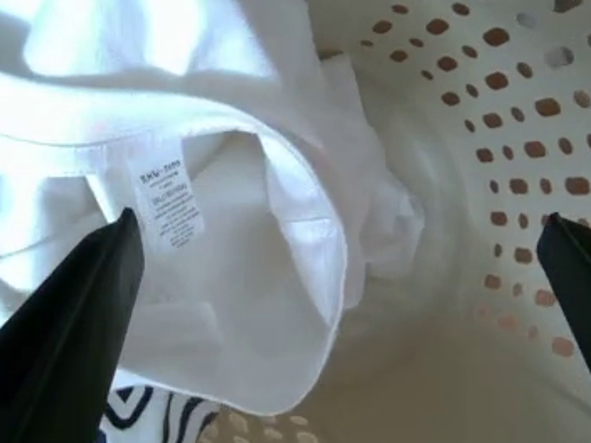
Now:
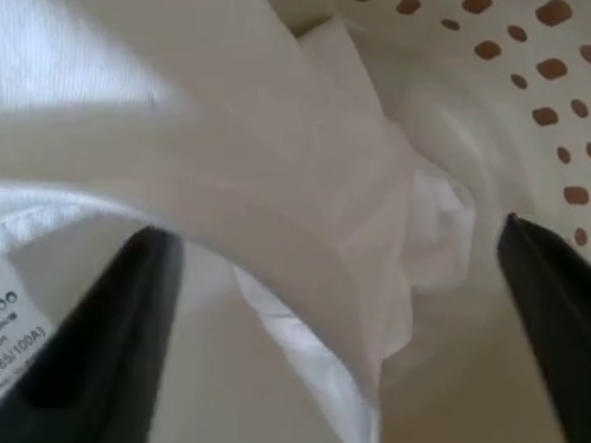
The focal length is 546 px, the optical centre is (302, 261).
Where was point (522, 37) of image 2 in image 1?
[475, 94]
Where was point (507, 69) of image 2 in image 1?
[462, 116]
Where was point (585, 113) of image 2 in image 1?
[510, 156]
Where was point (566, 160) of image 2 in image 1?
[495, 191]
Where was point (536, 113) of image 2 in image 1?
[479, 152]
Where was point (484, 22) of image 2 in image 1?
[450, 78]
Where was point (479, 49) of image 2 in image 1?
[444, 97]
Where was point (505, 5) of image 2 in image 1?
[466, 69]
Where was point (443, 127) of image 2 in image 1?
[410, 152]
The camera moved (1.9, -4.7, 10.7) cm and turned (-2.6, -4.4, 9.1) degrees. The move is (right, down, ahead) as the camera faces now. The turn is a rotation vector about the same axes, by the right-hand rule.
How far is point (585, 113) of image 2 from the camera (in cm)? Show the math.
Same point in image 1: (510, 156)
Lens distortion: small
With the camera's turn undone = (510, 156) rotated by (2.6, 4.4, -9.1) degrees = (540, 90)
Disparity in x = 540 - 585 = -45 px
Pixels from centre = 540 - 302 = 238 px
Depth = (focal length × move right - pixels from centre × move ahead) / disparity = (546 × 1.9 - 238 × 10.7) / (-45) = (1037.4 - 2546.6) / (-45) = -1509.2 / (-45) = 33.5 cm
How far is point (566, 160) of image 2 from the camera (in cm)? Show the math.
Same point in image 1: (495, 191)
Lens distortion: small
With the camera's turn undone = (495, 191) rotated by (2.6, 4.4, -9.1) degrees = (529, 129)
Disparity in x = 529 - 566 = -37 px
Pixels from centre = 529 - 302 = 227 px
Depth = (focal length × move right - pixels from centre × move ahead) / disparity = (546 × 1.9 - 227 × 10.7) / (-37) = (1037.4 - 2428.9) / (-37) = -1391.5 / (-37) = 37.6 cm
